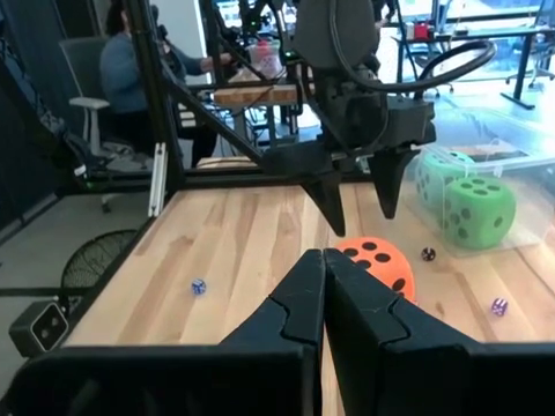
Should the camera swing right or left to carry the tiny purple die at pixel (x=498, y=307) away from the centre of the view? Answer: left
To crop the bright green die at pixel (x=481, y=200) out of the photo while keeping the tiny purple die at pixel (x=498, y=307), which edge should you trim from: top or bottom? Answer: top
In a coordinate system for this image where y increases upward, would the bright green die at pixel (x=481, y=200) get a lower y value than the tiny purple die at pixel (x=498, y=307)? Answer: no
To tow the tiny purple die at pixel (x=498, y=307) closer to the centre of the photo, which side of it should the rope be tied to, left or right? Answer: left
